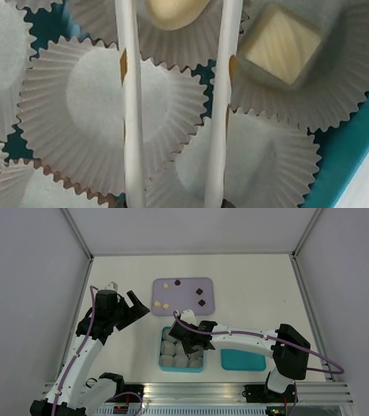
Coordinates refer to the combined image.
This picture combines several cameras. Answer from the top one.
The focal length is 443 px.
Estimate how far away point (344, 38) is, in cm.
18.7
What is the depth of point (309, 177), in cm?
18.5
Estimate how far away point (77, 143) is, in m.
0.187
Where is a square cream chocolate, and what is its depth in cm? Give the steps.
Pixel: (280, 44)
Edges: (253, 28), (308, 61)
Apparent size = sqrt((308 - 253)**2 + (61 - 28)**2) = 64 px
Actual size ~ 2.6 cm
Depth = focal length * actual size / apparent size = 443 * 2.6 / 64 = 18.0 cm
